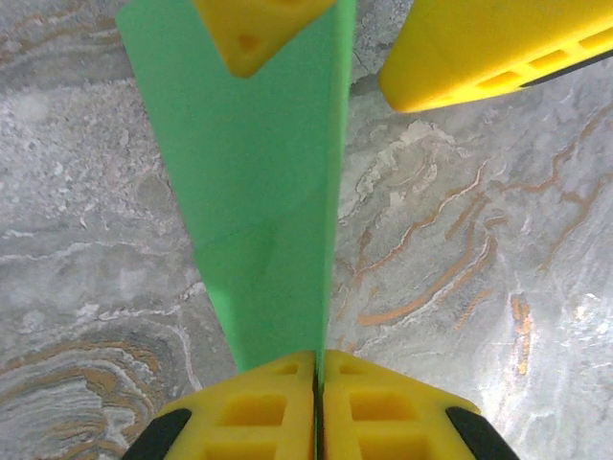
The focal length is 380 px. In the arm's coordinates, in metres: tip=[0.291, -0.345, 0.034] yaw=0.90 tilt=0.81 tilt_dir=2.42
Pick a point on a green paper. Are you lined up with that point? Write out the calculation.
Green paper: at (260, 192)
Spot straight below the gripper: (314, 372)
Error right in the picture ≈ -0.018 m
Error up in the picture ≈ 0.053 m
Picture right, in the arm's axes = (cos(yaw), sin(yaw)) = (cos(0.90), sin(0.90)) = (0.622, 0.783)
Picture up, in the arm's axes = (-sin(yaw), cos(yaw)) = (-0.783, 0.622)
Move = error right × picture right + error up × picture up = -0.018 × (0.622, 0.783) + 0.053 × (-0.783, 0.622) = (-0.053, 0.019) m
Goal = tip + move = (0.291, -0.345) + (-0.053, 0.019) = (0.238, -0.326) m
Distance to move = √((-0.053)² + 0.019²) = 0.056 m
Lined up (within 0.02 m)? 0.056 ≥ 0.02, so no
